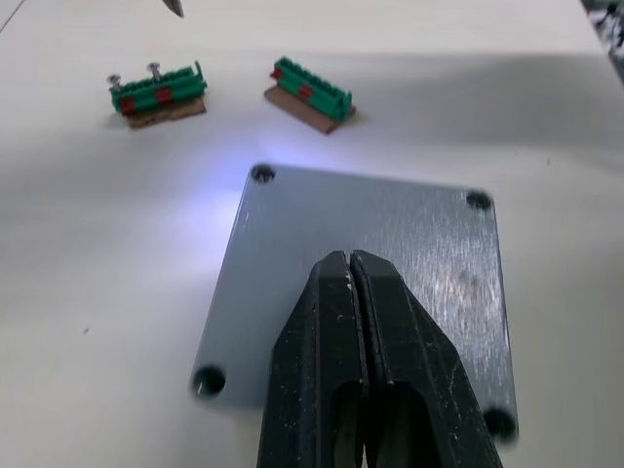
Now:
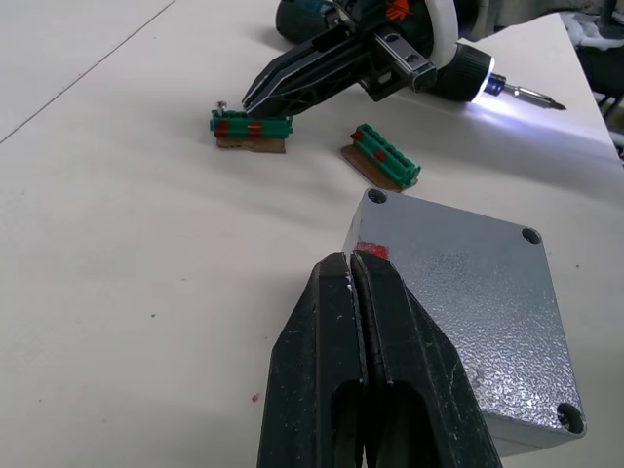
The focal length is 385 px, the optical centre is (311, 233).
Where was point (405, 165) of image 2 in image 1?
[333, 95]
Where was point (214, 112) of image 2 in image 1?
[112, 90]
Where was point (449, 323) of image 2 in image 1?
hidden
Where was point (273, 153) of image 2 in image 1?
[193, 115]
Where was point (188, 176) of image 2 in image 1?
[106, 168]
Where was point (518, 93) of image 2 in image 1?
out of view
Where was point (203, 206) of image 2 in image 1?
[127, 196]
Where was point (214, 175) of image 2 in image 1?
[133, 158]
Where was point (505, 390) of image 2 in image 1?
hidden
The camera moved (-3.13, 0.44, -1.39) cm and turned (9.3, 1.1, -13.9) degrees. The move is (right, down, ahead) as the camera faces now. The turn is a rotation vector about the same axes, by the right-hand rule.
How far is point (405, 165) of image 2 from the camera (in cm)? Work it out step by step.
Match in image 1: (333, 95)
Lens distortion: small
With the camera's turn undone = (333, 95) rotated by (-9.3, -1.1, 13.9) degrees = (349, 170)
Disparity in x = 349 − 405 = -56 px
Pixels from centre = 349 − 311 = 38 px
Depth = (focal length × move right − pixels from centre × move ahead) / disparity = (385 × (-3.13) − 38 × (-1.39)) / (-56) = (-1205.05 − (-52.82)) / (-56) = -1152.23 / (-56) = 20.6 cm
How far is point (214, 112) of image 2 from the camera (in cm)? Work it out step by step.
Match in image 1: (112, 90)
Lens distortion: small
With the camera's turn undone = (112, 90) rotated by (-9.3, -1.1, 13.9) degrees = (145, 114)
Disparity in x = 145 − 214 = -69 px
Pixels from centre = 145 − 311 = -166 px
Depth = (focal length × move right − pixels from centre × move ahead) / disparity = (385 × (-3.13) − (-166) × (-1.39)) / (-69) = (-1205.05 − 230.74) / (-69) = -1435.79 / (-69) = 20.8 cm
